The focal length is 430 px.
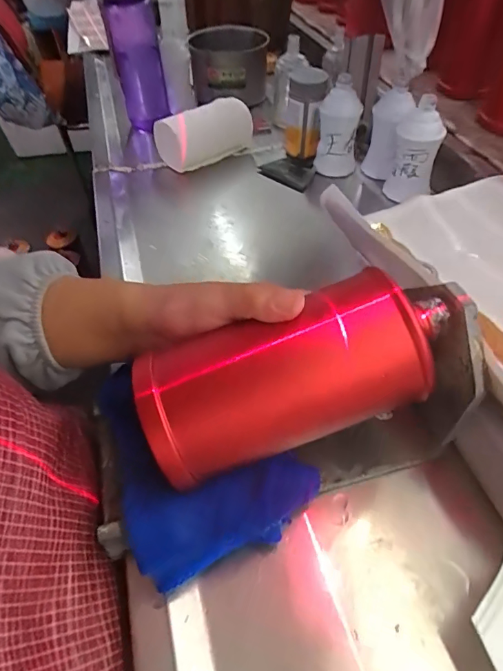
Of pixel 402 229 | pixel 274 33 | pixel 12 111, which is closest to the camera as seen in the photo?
pixel 402 229

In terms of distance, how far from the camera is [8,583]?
0.218m

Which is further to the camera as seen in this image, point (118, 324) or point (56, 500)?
point (118, 324)

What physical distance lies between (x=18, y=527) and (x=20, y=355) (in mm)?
143

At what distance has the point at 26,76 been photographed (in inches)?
49.51

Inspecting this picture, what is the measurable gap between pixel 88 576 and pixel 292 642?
134 millimetres

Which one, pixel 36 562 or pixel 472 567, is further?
pixel 472 567

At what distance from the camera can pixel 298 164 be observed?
24.74 inches

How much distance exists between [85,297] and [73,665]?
0.229 m

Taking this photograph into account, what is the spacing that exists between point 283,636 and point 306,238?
1.578 feet

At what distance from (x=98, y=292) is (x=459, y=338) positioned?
0.251m

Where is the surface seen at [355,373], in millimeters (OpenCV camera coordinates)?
(58, 21, 242)

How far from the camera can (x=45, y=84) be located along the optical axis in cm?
157.6

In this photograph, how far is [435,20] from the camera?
46.1 cm

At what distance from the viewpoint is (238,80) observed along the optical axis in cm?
74.5

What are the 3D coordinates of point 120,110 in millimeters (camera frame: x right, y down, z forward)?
(-224, -386, 743)

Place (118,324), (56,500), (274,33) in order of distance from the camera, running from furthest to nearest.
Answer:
(274,33)
(118,324)
(56,500)

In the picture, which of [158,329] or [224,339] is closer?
[224,339]

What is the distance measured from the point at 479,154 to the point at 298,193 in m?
0.238

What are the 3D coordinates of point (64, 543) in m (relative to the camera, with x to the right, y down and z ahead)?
(-0.115, 0.127, 0.266)

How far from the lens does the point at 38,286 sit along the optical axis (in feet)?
1.076

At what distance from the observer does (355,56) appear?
621mm

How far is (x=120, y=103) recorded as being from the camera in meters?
0.729
